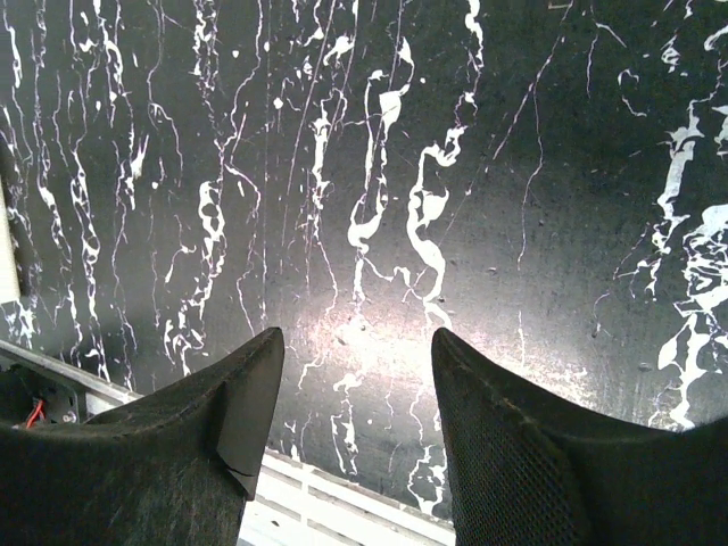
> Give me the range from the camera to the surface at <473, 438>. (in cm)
Close to 9.3 cm.
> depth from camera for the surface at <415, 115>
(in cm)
Estimated at 24.9 cm.
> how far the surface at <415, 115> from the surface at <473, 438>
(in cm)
Just about 19.9 cm.
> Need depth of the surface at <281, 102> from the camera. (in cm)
28.8 cm, roughly.
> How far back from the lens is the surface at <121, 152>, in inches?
Roughly 14.5 in from the viewpoint.
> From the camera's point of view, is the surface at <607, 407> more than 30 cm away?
no
